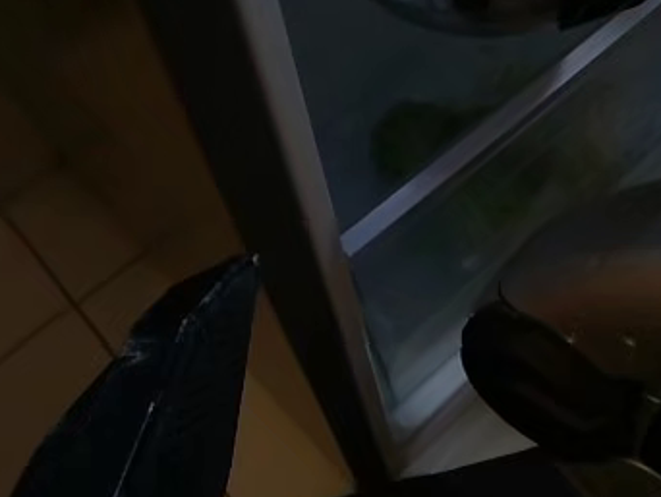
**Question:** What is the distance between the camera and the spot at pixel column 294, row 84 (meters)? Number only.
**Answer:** 0.239

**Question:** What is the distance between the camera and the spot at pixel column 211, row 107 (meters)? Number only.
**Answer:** 0.256

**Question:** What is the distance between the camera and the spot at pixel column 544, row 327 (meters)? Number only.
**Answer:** 0.366

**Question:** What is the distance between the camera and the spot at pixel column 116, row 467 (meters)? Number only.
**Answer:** 0.073

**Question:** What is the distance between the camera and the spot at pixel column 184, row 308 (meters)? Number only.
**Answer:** 0.094

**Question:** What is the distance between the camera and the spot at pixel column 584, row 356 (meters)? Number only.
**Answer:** 0.360

